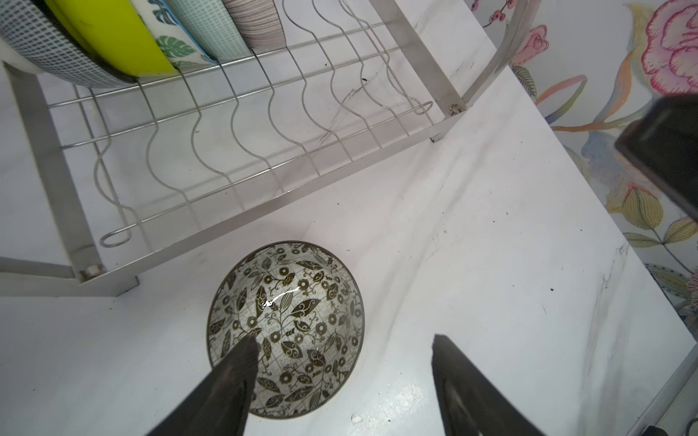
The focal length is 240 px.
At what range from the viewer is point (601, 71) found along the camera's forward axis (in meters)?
0.373

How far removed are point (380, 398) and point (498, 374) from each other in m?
0.137

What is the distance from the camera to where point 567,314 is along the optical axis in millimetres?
304

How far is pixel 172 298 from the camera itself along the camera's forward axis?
8.89 inches

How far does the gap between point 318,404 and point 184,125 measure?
0.944ft

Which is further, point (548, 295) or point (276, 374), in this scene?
point (548, 295)

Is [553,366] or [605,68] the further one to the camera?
[605,68]

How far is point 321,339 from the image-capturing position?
0.228 m

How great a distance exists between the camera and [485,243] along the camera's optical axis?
309 millimetres

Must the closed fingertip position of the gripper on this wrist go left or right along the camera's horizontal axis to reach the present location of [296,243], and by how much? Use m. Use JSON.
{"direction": "left", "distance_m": 0.041}

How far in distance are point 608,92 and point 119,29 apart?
0.604m

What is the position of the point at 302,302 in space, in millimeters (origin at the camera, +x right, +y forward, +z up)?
(-43, 240, -83)

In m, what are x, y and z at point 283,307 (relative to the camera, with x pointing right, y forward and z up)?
(-0.060, 0.237, -0.086)

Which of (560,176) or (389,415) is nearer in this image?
(389,415)

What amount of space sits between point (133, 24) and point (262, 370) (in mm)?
271

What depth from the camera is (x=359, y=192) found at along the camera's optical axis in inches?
11.54

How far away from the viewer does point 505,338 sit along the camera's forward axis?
279mm

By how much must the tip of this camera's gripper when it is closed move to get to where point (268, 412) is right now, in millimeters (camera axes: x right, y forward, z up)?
(-53, 77, -80)

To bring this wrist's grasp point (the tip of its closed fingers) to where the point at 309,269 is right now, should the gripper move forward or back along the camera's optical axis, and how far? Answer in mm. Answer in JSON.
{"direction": "forward", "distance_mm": 143}

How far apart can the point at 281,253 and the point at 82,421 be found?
192mm

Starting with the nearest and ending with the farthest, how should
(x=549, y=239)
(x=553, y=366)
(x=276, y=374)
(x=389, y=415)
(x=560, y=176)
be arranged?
(x=276, y=374), (x=389, y=415), (x=553, y=366), (x=549, y=239), (x=560, y=176)

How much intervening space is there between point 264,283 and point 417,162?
23.0 centimetres

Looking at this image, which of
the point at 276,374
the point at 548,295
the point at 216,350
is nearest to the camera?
the point at 216,350

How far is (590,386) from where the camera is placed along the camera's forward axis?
0.283 m

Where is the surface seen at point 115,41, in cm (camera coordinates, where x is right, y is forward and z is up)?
(-17.7, 18.8, 12.3)

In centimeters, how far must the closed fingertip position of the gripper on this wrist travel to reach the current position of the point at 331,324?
14.5

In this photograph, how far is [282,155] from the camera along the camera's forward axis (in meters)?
0.286
